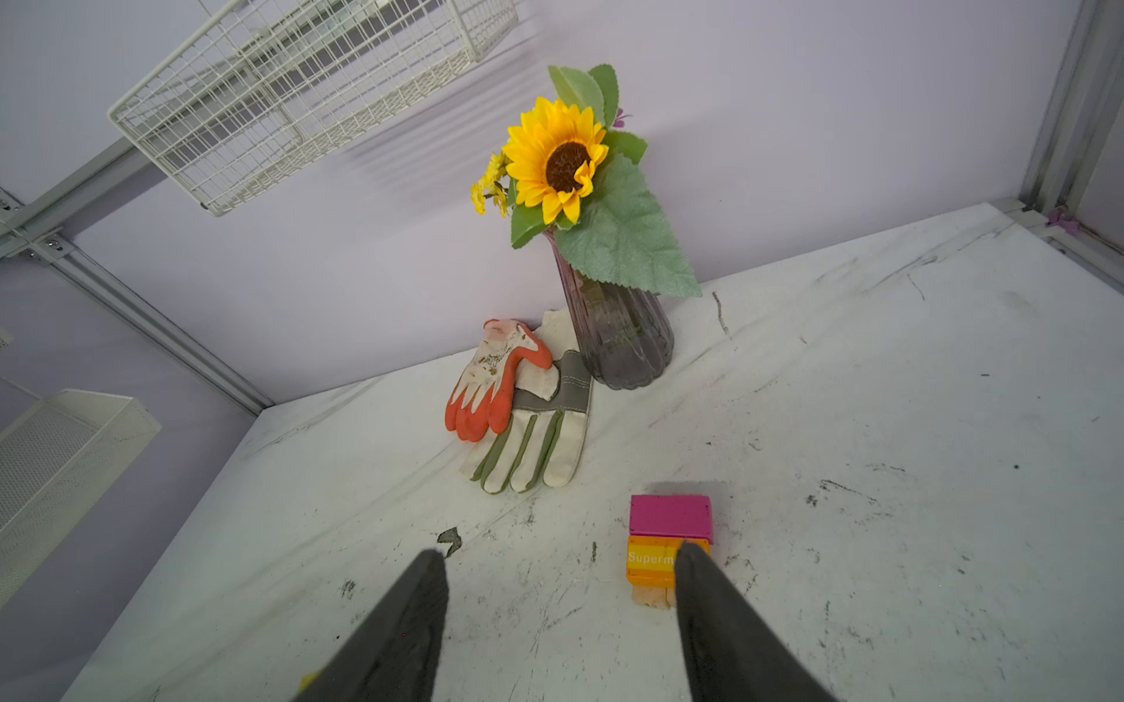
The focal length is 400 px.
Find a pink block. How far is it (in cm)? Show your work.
Location: (665, 515)
Endpoints: (630, 514), (712, 520)
Size in the image = sqrt((712 - 630)^2 + (520 - 514)^2) = 82 px
True size: about 6.0 cm
Distance from the camera = focal length * true size / size in the image = 400 * 6.0 / 82 = 29.3 cm
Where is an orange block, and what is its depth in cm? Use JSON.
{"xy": [653, 551], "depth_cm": 28.9}
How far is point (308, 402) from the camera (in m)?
0.708
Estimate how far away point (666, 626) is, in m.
0.280
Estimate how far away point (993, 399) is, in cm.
29.2
